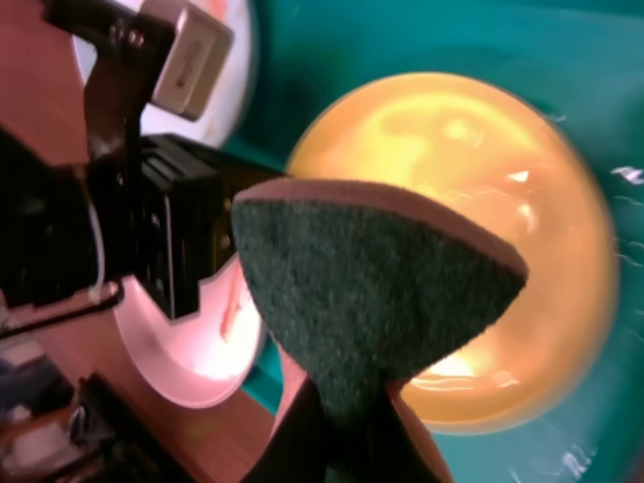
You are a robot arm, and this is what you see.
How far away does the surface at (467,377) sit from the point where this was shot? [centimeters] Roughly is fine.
23 cm
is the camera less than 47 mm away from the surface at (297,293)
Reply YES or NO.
NO
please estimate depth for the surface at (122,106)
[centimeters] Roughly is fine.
18 cm
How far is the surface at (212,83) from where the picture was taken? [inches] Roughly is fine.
7 in
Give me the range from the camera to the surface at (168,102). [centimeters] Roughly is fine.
18 cm
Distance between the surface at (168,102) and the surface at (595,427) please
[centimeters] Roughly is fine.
24 cm
